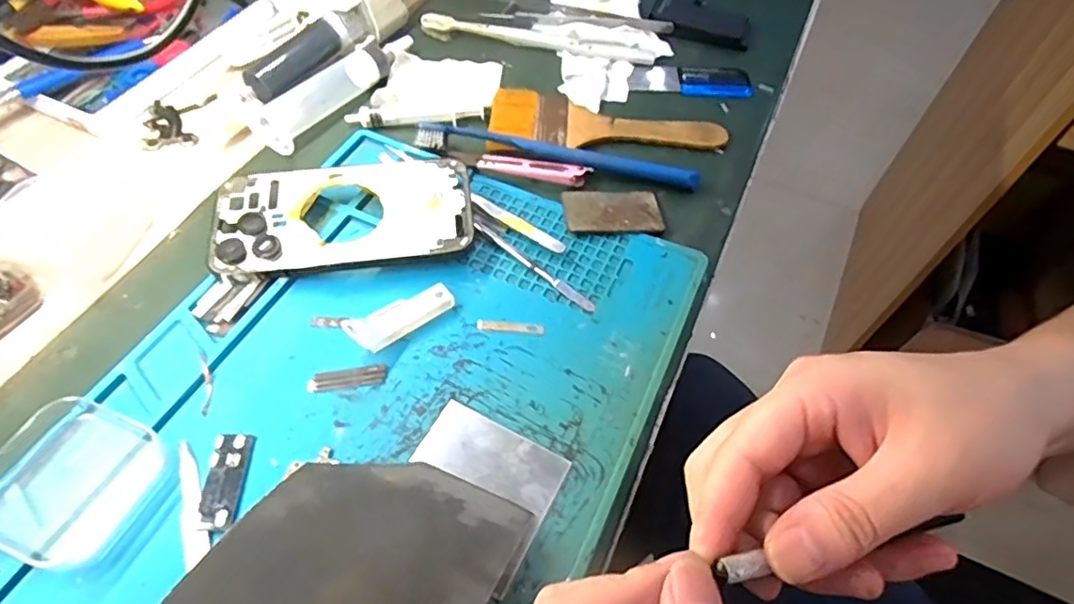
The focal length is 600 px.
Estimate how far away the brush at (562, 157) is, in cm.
39.5
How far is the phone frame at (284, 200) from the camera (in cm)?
35.1
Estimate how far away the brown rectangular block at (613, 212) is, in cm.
37.4
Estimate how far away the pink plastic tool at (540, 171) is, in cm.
38.8
